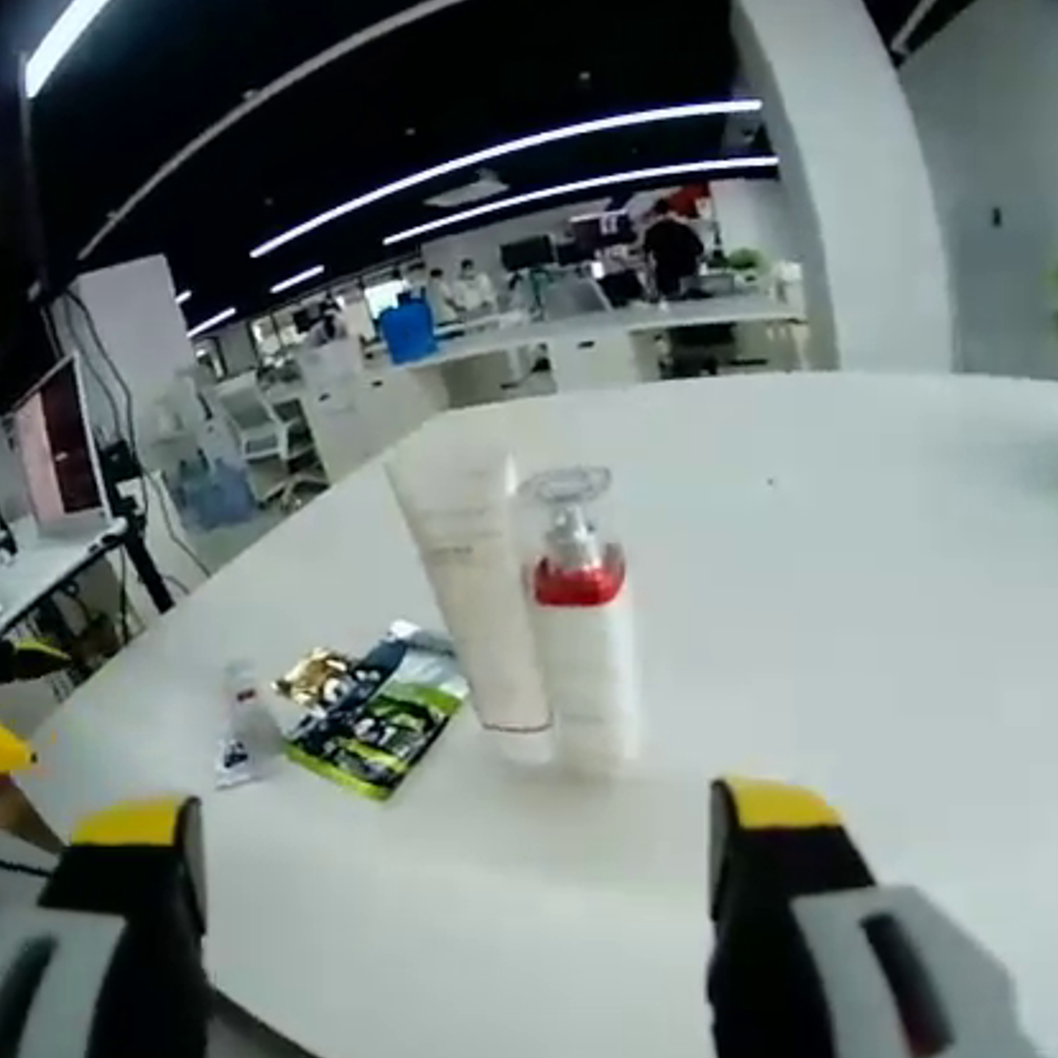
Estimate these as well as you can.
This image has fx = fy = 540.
> Quick one: is the red-collared pump bottle at (587, 643) under 25 mm wide?
1) No
2) Yes
1) No
> Can you tell how far the red-collared pump bottle at (587, 643) is from the camera?
1) 225 mm
2) 108 mm
1) 225 mm
